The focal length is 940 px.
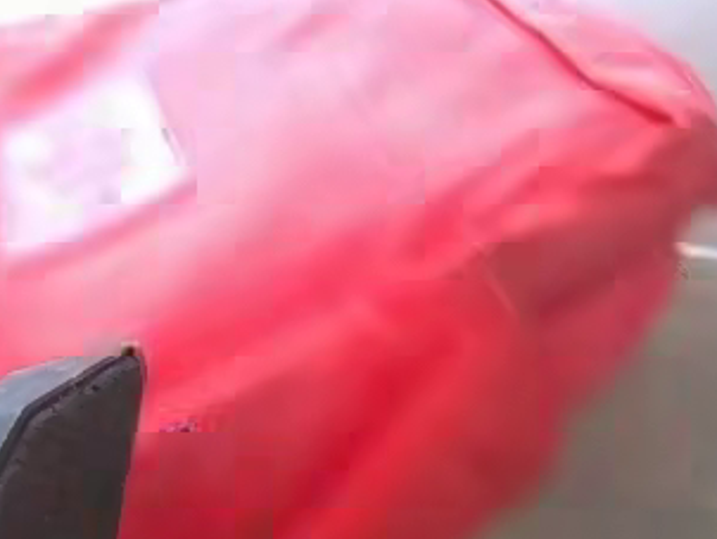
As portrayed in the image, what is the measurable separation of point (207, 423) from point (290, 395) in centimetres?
1.1

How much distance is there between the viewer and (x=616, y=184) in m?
0.145

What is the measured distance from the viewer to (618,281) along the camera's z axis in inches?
5.81

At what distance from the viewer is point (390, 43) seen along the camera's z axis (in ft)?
0.649

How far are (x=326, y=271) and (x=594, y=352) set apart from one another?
46 mm

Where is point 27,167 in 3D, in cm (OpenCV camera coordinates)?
(-6.9, -2.1, 19.8)

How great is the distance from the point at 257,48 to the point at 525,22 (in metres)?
0.061

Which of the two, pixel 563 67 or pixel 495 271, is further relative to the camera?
pixel 563 67

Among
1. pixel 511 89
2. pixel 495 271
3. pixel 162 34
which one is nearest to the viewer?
pixel 495 271

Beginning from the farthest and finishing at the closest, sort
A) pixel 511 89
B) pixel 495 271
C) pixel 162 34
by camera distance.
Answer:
pixel 162 34, pixel 511 89, pixel 495 271

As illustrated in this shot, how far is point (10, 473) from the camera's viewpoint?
0.223 ft

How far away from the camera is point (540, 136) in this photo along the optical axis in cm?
15.8

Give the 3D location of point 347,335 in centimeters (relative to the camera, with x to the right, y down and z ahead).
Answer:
(-0.1, 0.9, 12.9)

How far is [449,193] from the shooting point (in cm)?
14.8

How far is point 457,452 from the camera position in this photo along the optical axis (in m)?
0.124

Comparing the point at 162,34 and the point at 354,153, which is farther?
the point at 162,34

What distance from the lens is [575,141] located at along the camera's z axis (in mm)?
154

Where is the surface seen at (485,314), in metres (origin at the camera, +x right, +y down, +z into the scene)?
(0.018, 0.006, 0.132)

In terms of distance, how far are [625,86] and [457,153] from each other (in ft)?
0.104

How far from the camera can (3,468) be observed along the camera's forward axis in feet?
0.224

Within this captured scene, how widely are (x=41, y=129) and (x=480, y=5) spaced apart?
3.88 inches

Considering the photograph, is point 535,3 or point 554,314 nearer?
point 554,314
